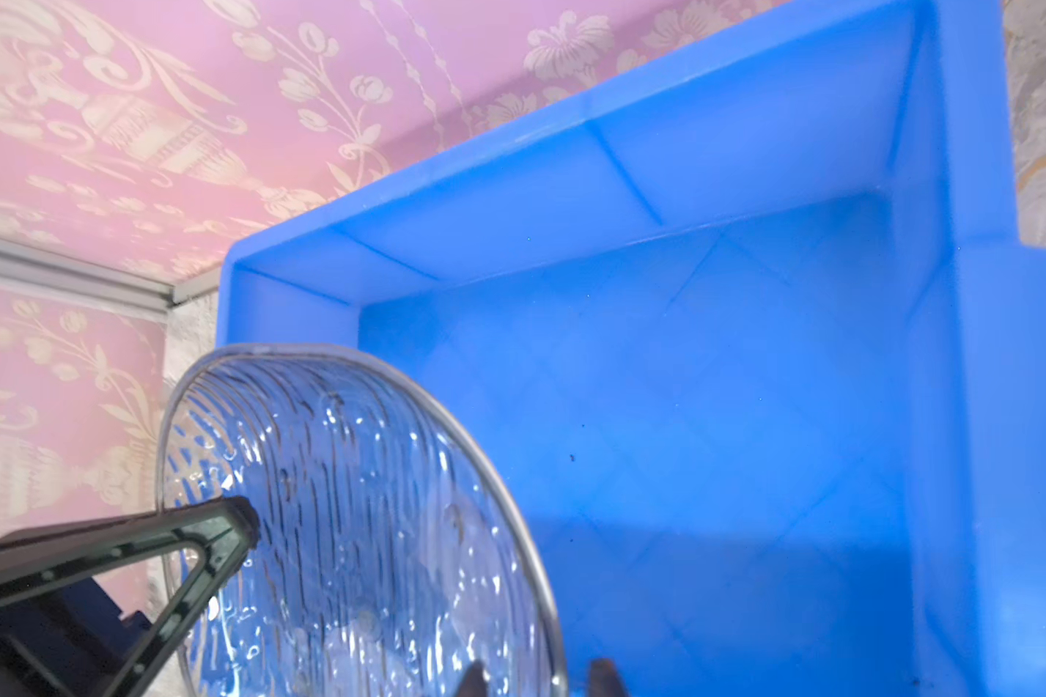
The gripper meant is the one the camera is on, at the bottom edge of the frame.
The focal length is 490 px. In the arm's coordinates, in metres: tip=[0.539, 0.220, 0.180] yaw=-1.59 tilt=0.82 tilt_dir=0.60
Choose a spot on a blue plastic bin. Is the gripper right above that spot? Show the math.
Blue plastic bin: at (720, 300)
Spot straight below the gripper: (535, 690)
Error right in the image ≈ 0.011 m
Error up in the image ≈ 0.122 m
Image right, in the arm's axes = (cos(yaw), sin(yaw)) = (cos(-1.59), sin(-1.59)) = (-0.019, -1.000)
Image up, in the arm's axes = (-sin(yaw), cos(yaw)) = (1.000, -0.019)
Move = error right × image right + error up × image up = 0.011 × (-0.019, -1.000) + 0.122 × (1.000, -0.019) = (0.122, -0.013) m
Target = tip + move = (0.539, 0.220) + (0.122, -0.013) = (0.661, 0.207) m
Distance to move = √(0.122² + (-0.013)²) = 0.123 m
Lined up (within 0.02 m)? 0.123 ≥ 0.02, so no
